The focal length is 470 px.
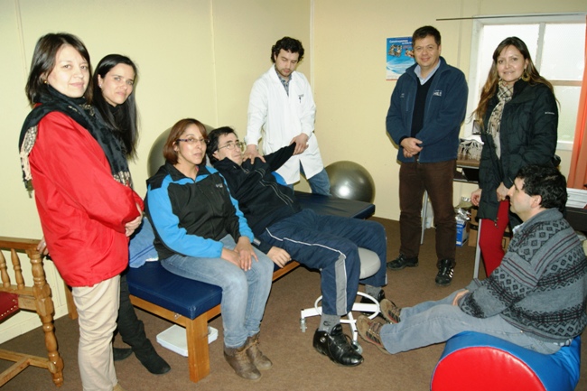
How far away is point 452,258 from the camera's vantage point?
3.28 metres

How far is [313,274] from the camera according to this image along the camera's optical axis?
342cm

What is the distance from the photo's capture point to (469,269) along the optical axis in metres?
3.51

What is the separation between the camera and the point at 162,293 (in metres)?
2.21

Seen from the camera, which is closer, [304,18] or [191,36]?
[191,36]

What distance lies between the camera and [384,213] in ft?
15.8

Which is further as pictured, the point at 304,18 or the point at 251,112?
the point at 304,18

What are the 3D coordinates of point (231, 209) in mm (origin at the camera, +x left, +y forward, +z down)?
(332, 2510, 78)

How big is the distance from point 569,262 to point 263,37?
3279 mm

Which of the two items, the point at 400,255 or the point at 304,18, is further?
the point at 304,18

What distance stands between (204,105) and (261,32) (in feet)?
3.16

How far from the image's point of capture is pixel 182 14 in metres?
3.47

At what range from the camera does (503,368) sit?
179 centimetres

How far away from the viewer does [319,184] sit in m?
3.71

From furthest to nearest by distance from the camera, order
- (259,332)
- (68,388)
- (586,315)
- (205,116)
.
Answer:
(205,116) > (259,332) > (68,388) > (586,315)

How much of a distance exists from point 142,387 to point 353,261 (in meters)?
1.19

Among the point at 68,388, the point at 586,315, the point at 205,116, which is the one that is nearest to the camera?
the point at 586,315

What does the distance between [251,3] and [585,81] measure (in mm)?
2778

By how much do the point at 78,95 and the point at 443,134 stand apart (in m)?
2.24

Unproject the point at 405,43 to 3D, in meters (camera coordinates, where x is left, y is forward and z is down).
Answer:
(-1.04, 4.30, -1.40)

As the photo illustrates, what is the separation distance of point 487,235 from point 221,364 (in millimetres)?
1716

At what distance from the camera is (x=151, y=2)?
10.6ft

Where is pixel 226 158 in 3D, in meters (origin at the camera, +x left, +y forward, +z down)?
(0.38, 2.67, -0.21)
